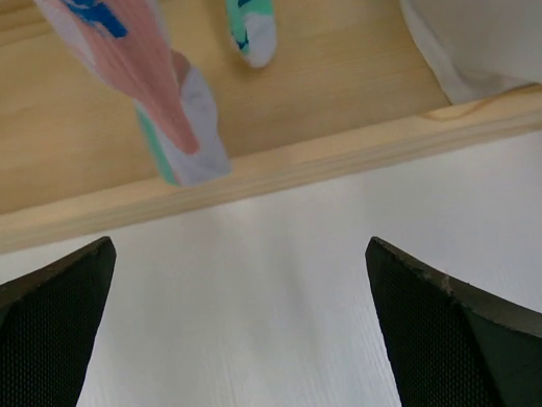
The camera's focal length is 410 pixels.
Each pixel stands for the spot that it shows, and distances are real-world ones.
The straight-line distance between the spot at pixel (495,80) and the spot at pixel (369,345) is 8 inches.
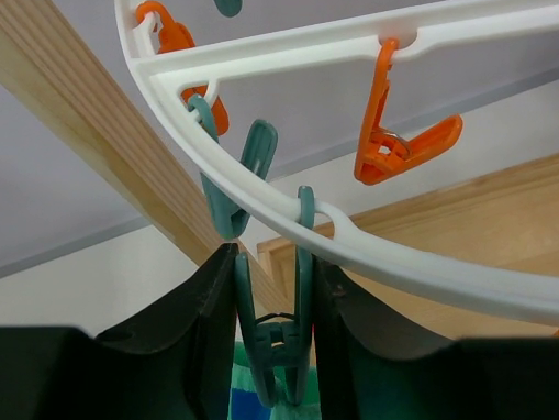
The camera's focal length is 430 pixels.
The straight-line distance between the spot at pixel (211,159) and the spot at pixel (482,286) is 3 inches.
